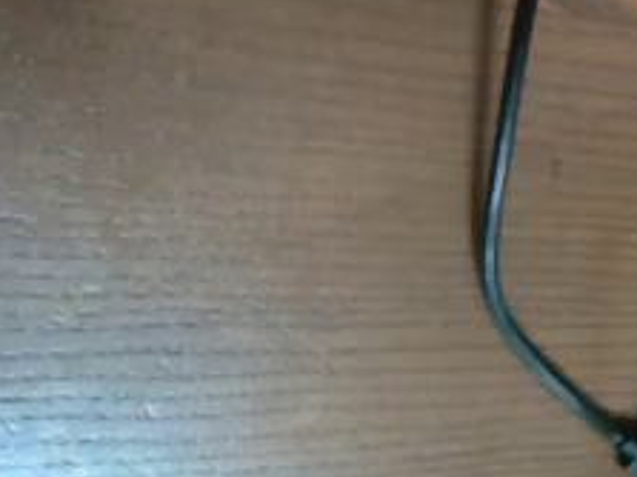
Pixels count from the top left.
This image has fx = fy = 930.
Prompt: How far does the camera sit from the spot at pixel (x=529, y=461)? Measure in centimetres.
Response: Roughly 23.9 cm from the viewpoint.

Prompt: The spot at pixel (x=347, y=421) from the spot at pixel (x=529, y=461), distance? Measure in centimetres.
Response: Close to 5.5 cm.

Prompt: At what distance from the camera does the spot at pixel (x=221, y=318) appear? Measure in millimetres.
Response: Estimated at 206 mm.

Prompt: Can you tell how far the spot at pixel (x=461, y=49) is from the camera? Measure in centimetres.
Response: Somewhere near 21.4 cm.

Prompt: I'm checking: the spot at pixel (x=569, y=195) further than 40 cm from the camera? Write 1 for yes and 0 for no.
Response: 0

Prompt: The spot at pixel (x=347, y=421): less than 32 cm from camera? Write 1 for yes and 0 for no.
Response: 1

